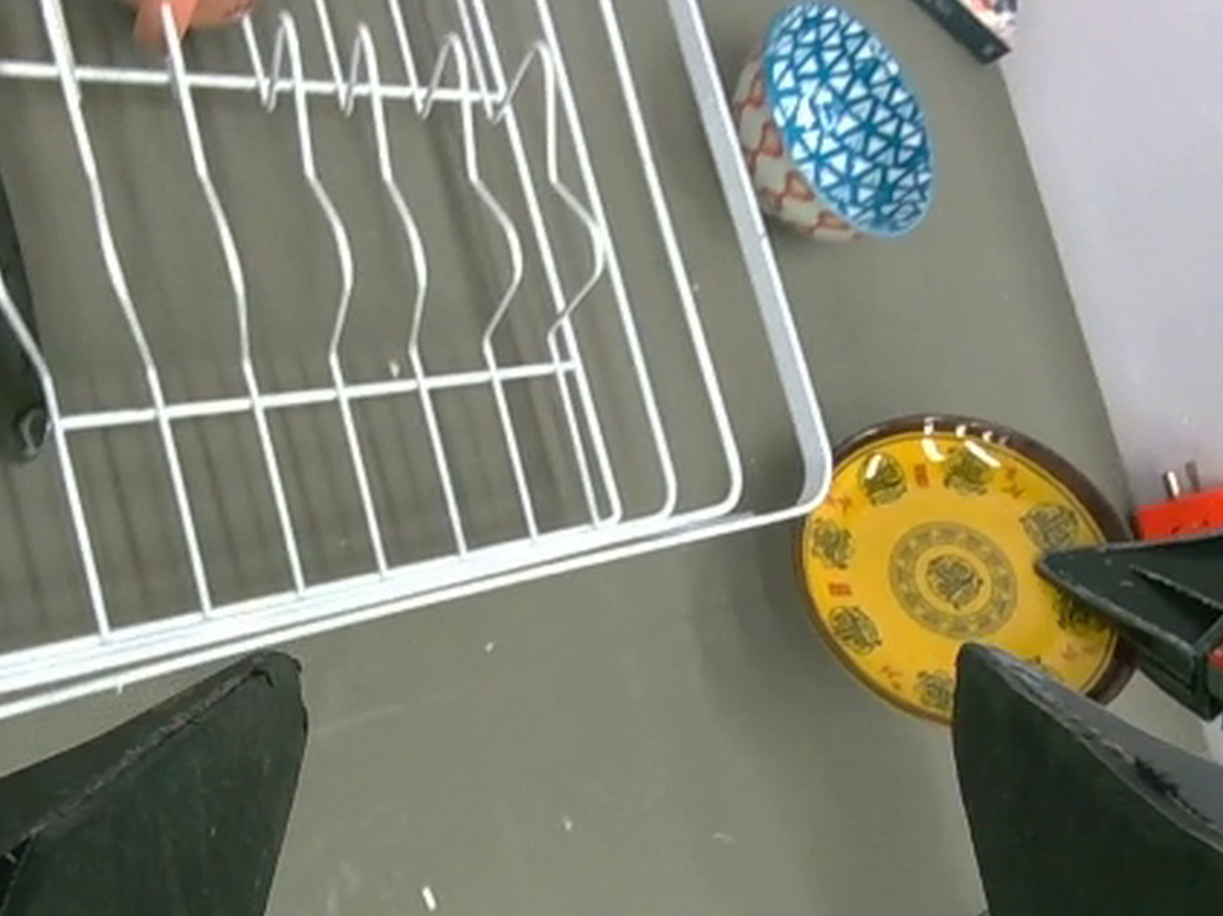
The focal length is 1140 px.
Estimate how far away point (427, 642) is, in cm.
40.0
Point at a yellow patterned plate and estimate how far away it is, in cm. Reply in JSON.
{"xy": [943, 511], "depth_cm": 50.0}
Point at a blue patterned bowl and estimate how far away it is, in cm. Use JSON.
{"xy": [827, 108], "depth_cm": 57.8}
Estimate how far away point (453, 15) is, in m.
0.466
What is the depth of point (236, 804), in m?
0.125
